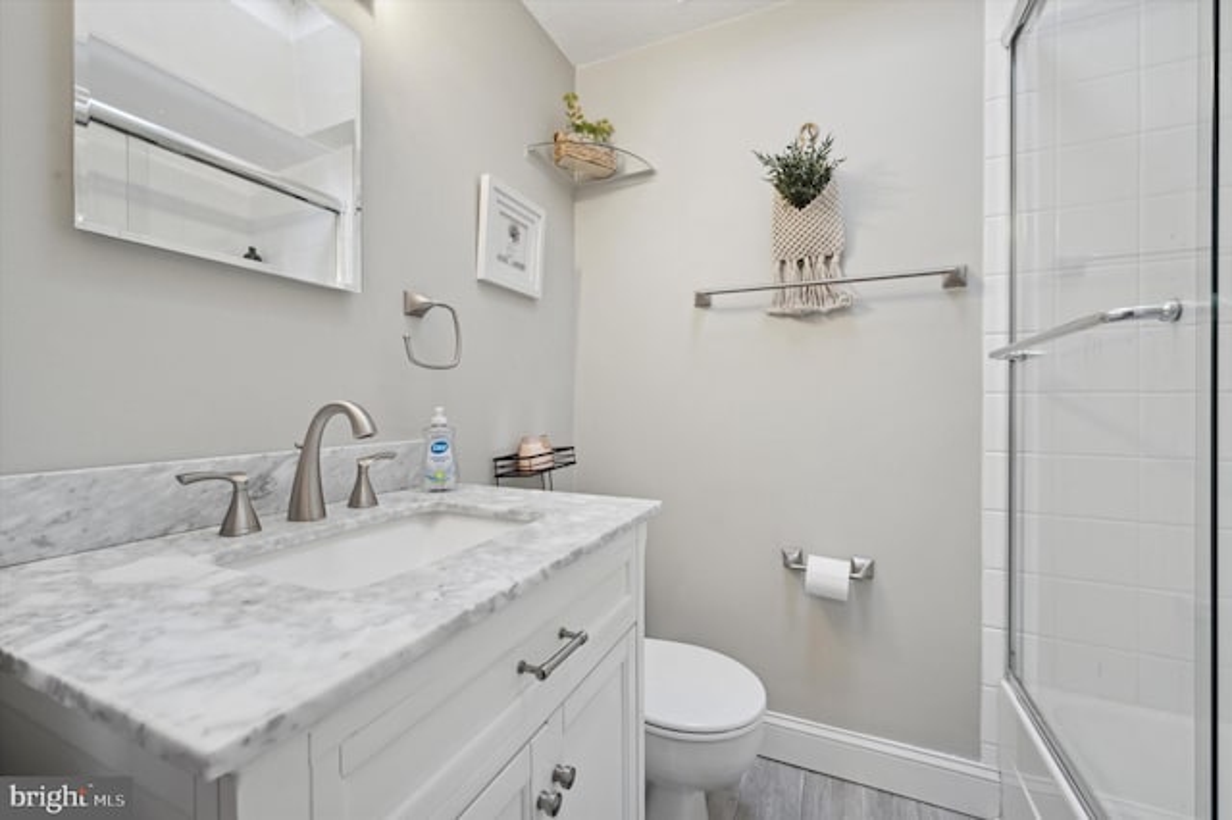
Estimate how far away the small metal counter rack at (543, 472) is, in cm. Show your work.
Endpoints: (492, 475), (575, 464)
Physical size ≈ 25.0 cm
Size in the image = sqrt((575 - 492)^2 + (475 - 464)^2) = 84 px
Focal length ≈ 530 px
Depth = focal length * physical size / size in the image = 530 * 25.0 / 84 = 157.7 cm
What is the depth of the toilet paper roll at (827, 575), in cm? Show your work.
Endpoints: (828, 556), (828, 599)
Physical size ≈ 12.1 cm
Size in the image = 599 - 556 = 43 px
Depth = focal length * physical size / size in the image = 530 * 12.1 / 43 = 149.1 cm
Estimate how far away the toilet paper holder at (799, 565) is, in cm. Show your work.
Endpoints: (780, 557), (874, 569)
Physical size ≈ 27.8 cm
Size in the image = sqrt((874 - 780)^2 + (569 - 557)^2) = 95 px
Depth = focal length * physical size / size in the image = 530 * 27.8 / 95 = 155.1 cm
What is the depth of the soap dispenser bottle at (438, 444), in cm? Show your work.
Endpoints: (440, 406), (440, 491)
Physical size ≈ 19.1 cm
Size in the image = 491 - 406 = 85 px
Depth = focal length * physical size / size in the image = 530 * 19.1 / 85 = 119.1 cm
